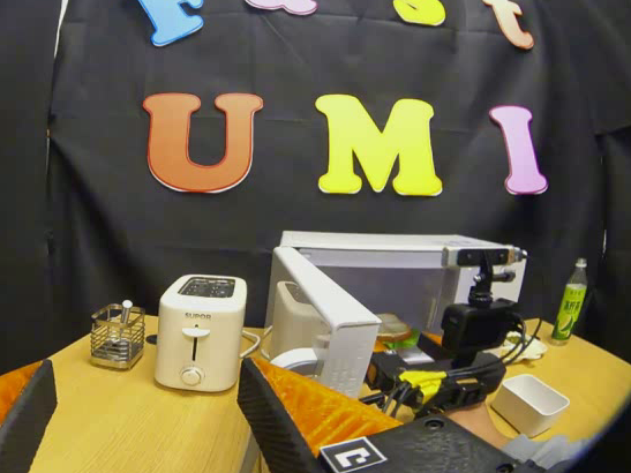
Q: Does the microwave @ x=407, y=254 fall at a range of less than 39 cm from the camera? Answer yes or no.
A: no
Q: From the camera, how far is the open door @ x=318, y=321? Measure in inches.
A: 9 in
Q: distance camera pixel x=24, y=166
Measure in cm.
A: 69 cm
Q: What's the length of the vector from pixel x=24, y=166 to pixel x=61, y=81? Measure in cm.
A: 32 cm
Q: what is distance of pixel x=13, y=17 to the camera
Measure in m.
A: 0.56 m
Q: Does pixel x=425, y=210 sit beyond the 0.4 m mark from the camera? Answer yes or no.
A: yes
